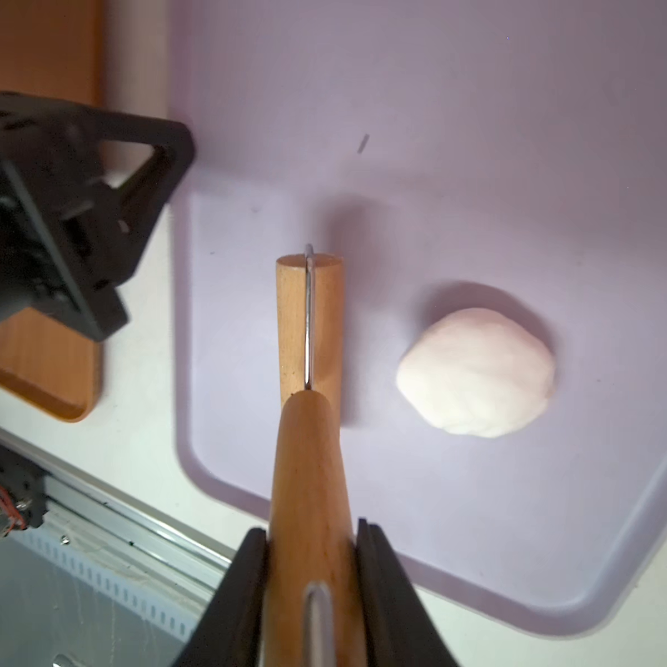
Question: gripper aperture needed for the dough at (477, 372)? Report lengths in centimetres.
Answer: 6.3 cm.

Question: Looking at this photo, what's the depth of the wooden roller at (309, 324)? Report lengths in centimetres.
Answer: 15.3 cm.

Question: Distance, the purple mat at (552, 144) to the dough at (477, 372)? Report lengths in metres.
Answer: 0.094 m.

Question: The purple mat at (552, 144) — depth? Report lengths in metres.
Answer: 0.152 m.

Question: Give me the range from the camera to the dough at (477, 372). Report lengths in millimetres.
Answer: 172 mm.

